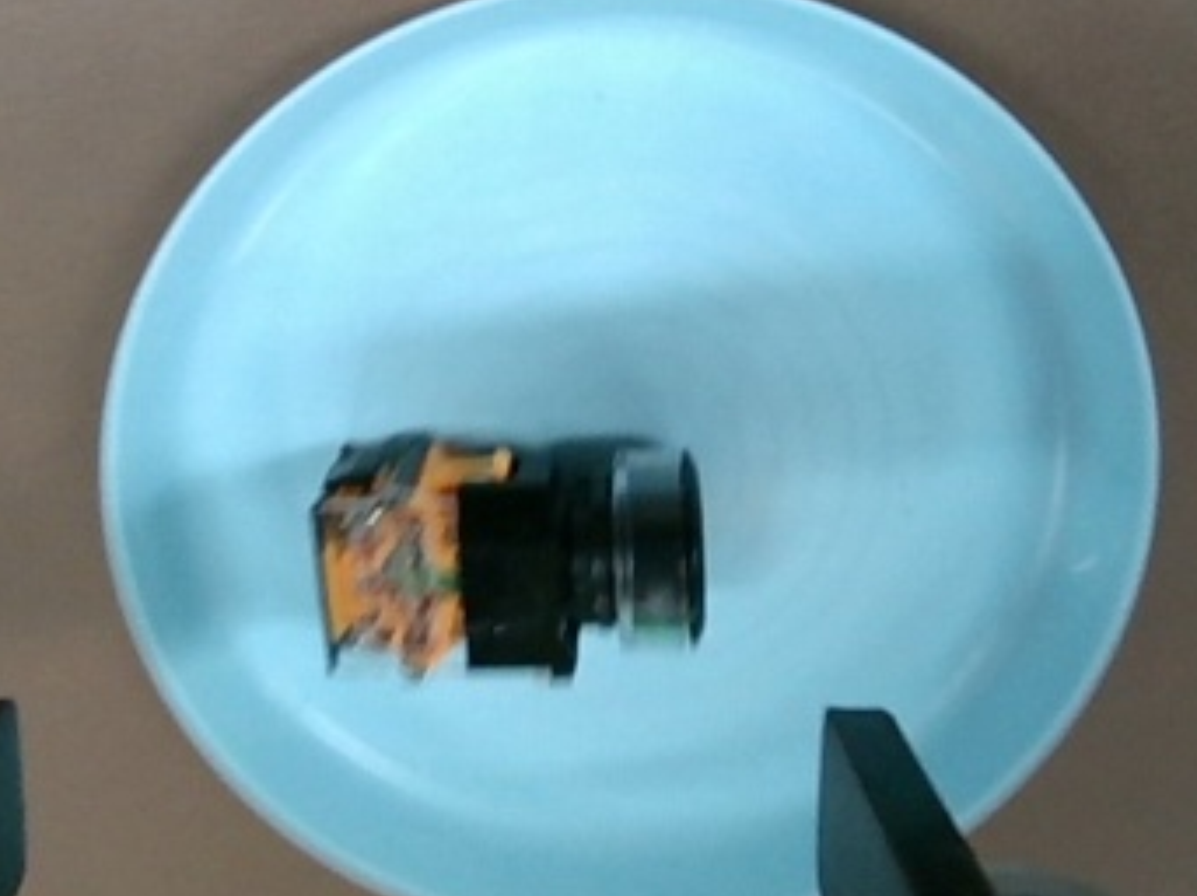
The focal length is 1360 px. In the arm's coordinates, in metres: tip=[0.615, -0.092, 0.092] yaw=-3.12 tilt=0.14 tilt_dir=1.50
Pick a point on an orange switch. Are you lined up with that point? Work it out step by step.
Orange switch: pixel (505, 558)
Where the gripper would land: (448, 540)
Error right in the image ≈ 0.010 m
Error up in the image ≈ -0.002 m
Image right, in the arm's axes = (cos(yaw), sin(yaw)) = (cos(-3.12), sin(-3.12)) = (-1.000, -0.022)
Image up, in the arm's axes = (-sin(yaw), cos(yaw)) = (0.022, -1.000)
Move = error right × image right + error up × image up = 0.010 × (-1.000, -0.022) + (-0.002) × (0.022, -1.000) = (-0.010, 0.002) m
New position = tip + move = (0.615, -0.092) + (-0.010, 0.002) = (0.605, -0.090) m
Length of the move = √((-0.010)² + 0.002²) = 0.010 m
Lined up (within 0.02 m)? 0.010 < 0.02, so yes
